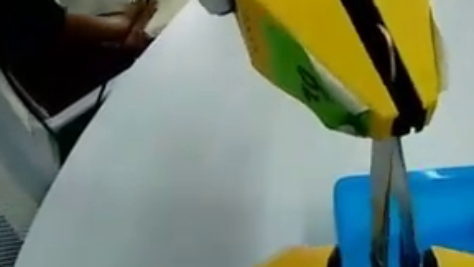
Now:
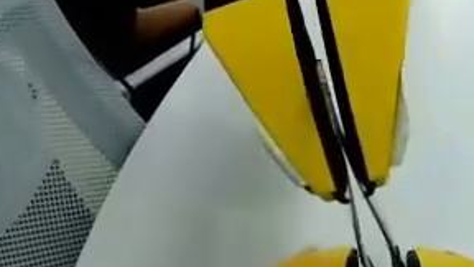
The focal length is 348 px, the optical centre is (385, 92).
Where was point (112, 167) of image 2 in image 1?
[34, 202]
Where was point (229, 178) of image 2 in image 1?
[114, 215]
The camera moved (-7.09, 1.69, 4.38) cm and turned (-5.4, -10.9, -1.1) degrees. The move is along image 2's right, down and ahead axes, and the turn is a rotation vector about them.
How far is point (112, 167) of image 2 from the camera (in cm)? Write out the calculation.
Match in image 1: (34, 202)
Lens distortion: too large to triangulate
Estimated depth ≈ 19.8 cm
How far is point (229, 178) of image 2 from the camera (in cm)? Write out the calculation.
Match in image 1: (114, 215)
Lens distortion: too large to triangulate
Estimated depth ≈ 18.7 cm
